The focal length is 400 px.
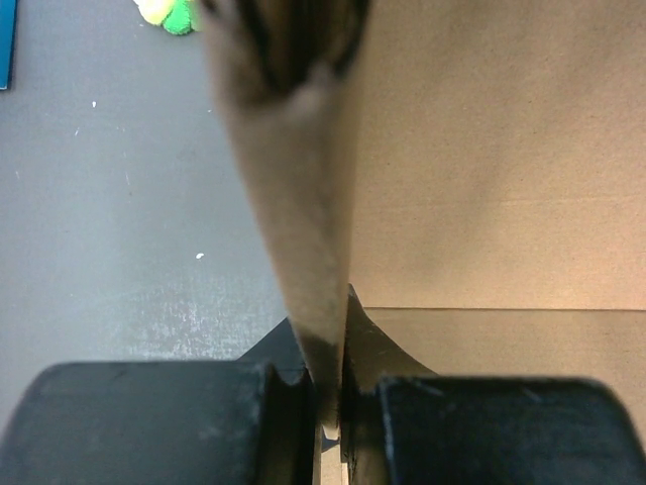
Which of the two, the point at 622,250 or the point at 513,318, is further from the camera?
the point at 513,318

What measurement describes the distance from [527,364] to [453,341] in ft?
0.12

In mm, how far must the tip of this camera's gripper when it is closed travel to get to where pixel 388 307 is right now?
55

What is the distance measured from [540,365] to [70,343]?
238mm

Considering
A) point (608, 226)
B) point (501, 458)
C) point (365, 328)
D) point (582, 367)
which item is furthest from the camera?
point (582, 367)

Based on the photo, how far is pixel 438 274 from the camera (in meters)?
0.17

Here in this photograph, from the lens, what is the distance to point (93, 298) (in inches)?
8.22

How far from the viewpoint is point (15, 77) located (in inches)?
8.82

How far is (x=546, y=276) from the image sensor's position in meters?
0.17

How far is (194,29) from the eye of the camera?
0.708 ft

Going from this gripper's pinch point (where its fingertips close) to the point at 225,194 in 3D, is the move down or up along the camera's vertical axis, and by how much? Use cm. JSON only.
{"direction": "up", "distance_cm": 4.5}

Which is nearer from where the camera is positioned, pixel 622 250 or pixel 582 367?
pixel 622 250

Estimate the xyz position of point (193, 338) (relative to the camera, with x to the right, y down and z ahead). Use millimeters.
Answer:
(-69, 49, 202)

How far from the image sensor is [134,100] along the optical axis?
0.22m

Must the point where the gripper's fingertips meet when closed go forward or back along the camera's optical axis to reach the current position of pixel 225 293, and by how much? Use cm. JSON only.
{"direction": "forward", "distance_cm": 5.4}

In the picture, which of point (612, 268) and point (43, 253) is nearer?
point (612, 268)

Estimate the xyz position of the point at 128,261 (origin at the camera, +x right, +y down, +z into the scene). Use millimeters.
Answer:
(-106, 10, 209)

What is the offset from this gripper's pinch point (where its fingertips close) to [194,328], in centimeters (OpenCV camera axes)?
(-7.0, 2.5, 5.4)

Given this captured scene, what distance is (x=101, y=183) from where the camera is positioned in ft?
0.70

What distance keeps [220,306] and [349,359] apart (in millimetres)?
137

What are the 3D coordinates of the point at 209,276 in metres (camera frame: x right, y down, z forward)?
(-0.062, 0.017, 0.205)

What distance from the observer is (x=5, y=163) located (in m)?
0.22

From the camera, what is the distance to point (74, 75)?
22.1cm

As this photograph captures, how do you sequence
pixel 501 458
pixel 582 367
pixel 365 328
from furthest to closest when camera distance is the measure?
pixel 582 367, pixel 365 328, pixel 501 458

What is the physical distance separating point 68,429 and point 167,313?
7.33 inches

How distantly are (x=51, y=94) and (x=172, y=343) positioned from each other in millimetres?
157

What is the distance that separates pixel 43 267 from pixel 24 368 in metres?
0.05
